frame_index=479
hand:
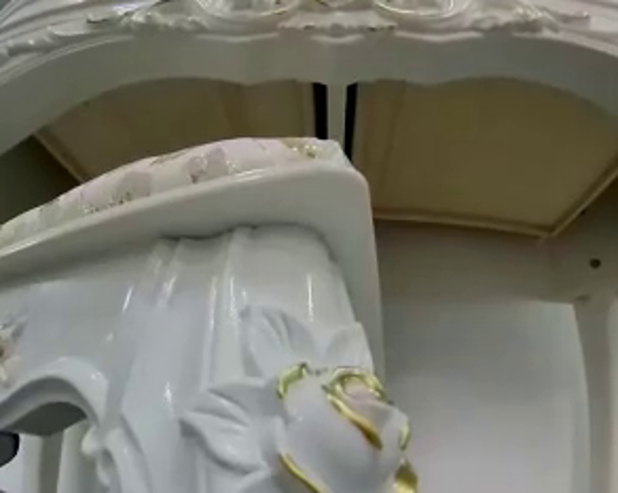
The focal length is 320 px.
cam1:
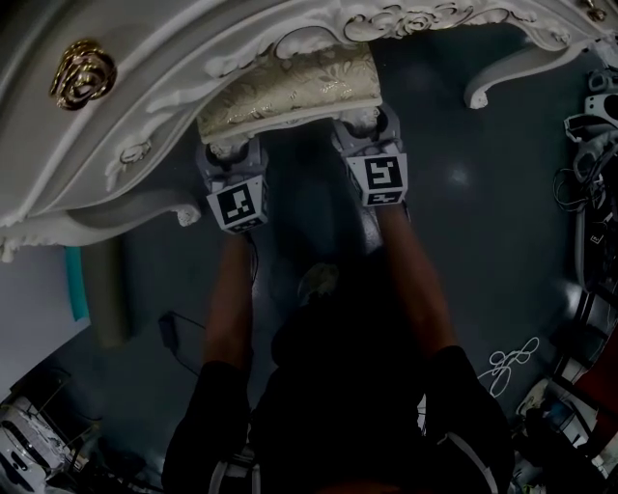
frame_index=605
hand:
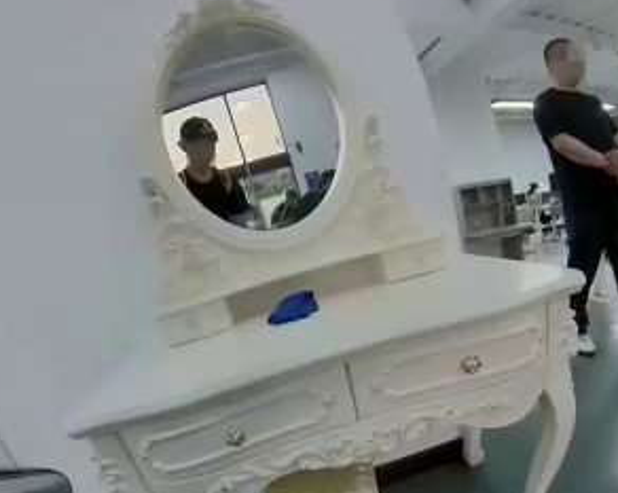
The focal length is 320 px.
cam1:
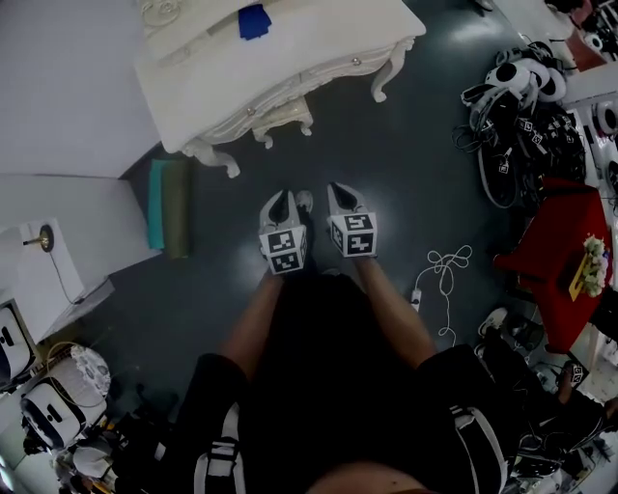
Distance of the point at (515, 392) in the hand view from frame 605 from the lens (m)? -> ~0.488 m
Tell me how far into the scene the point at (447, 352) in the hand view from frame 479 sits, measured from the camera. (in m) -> ~0.447 m
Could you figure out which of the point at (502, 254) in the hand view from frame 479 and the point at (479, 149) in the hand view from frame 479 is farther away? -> The point at (502, 254) in the hand view from frame 479
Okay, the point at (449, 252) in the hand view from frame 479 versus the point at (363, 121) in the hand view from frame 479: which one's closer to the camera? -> The point at (363, 121) in the hand view from frame 479
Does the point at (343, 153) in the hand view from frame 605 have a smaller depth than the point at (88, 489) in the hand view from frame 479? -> No
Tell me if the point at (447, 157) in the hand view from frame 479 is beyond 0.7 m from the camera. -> No
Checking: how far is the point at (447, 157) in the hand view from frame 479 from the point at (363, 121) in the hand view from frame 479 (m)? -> ~0.108 m
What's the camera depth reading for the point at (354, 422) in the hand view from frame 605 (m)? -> ~0.472 m
